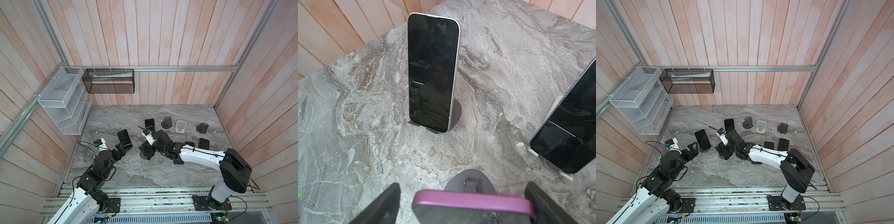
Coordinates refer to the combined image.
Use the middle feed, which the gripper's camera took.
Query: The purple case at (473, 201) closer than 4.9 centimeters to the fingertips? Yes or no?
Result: yes
